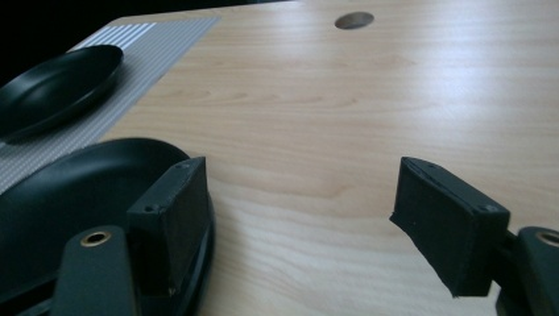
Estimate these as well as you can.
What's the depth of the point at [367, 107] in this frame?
25.4 cm
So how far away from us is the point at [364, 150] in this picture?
22.2 cm
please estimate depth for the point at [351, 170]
21.3 cm
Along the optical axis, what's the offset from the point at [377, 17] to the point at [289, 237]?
-17.0 cm
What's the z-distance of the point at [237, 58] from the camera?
37.3 cm
